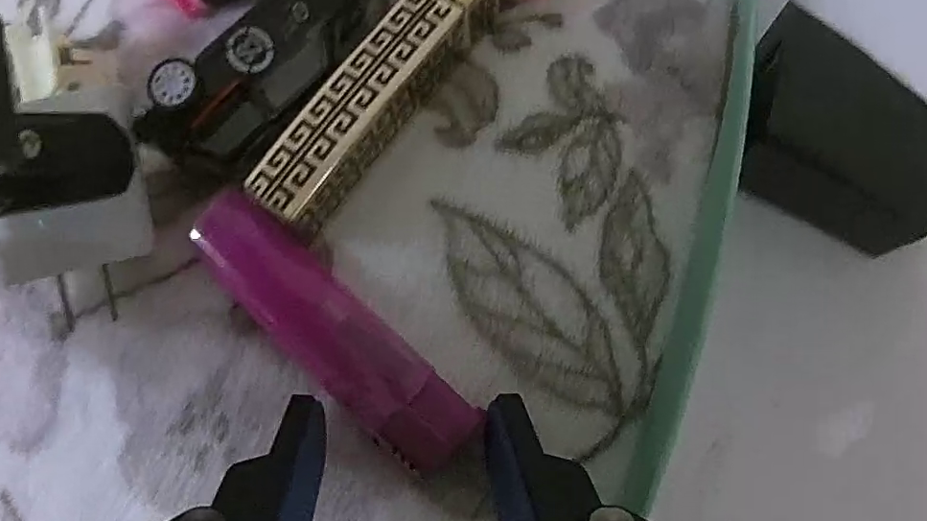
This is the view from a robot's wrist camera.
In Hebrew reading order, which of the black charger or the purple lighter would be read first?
The black charger.
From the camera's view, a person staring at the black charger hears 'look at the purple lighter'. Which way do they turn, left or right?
Left.
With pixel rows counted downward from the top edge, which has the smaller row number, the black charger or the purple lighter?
The black charger.
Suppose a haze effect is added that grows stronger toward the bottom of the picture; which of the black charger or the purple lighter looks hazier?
The purple lighter.
